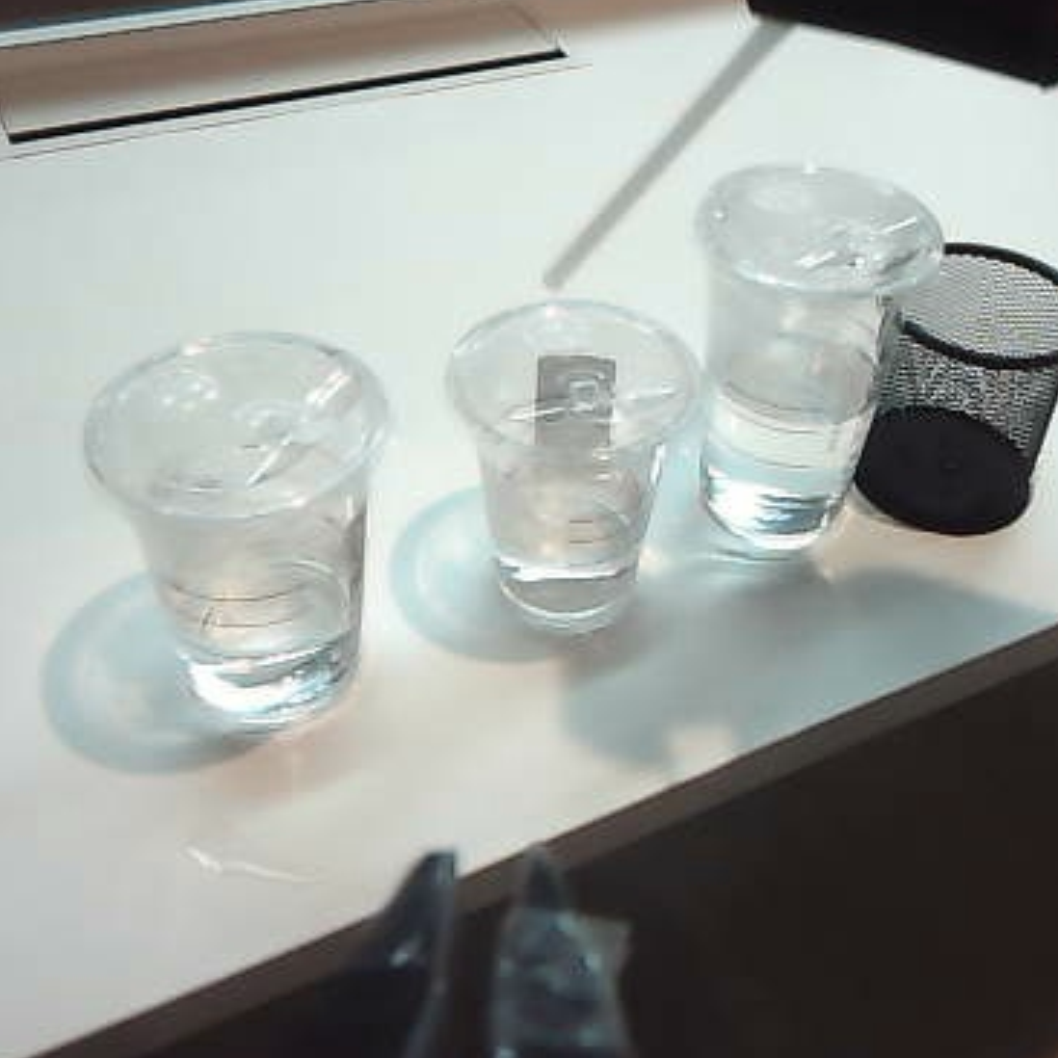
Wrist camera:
Quick question, how long is the small cup located at 570,388? No need to be exact.
Approx. 12 cm
To pick up the small cup located at 570,388, how wide is it across? No need to be exact.
Approx. 7 cm
please estimate depth for the small cup located at 570,388
No need to be exact.
Approx. 49 cm
